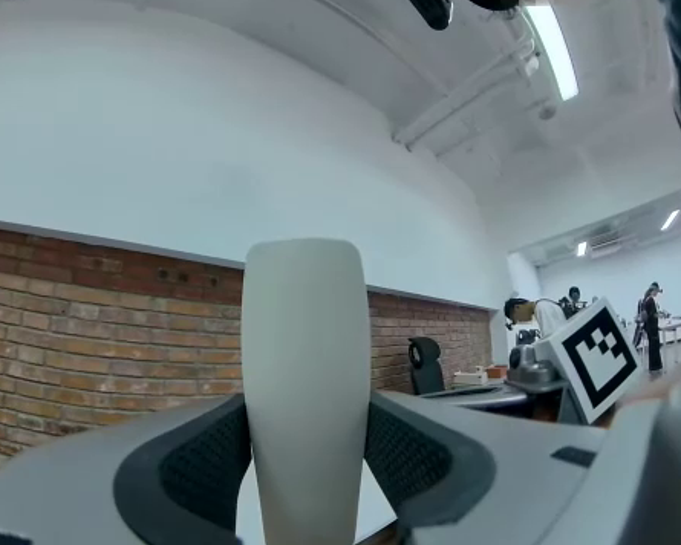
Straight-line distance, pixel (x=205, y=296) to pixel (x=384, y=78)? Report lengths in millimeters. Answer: Looks like 2052 millimeters.
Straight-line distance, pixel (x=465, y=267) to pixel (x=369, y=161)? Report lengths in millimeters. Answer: Looks like 1318 millimeters.
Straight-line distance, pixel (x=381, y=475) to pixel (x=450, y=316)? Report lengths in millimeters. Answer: Looks like 2104 millimeters.
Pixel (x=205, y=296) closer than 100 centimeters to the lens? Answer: yes
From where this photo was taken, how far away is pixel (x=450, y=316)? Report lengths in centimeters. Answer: The camera is 194.5 centimeters from pixel (x=450, y=316).
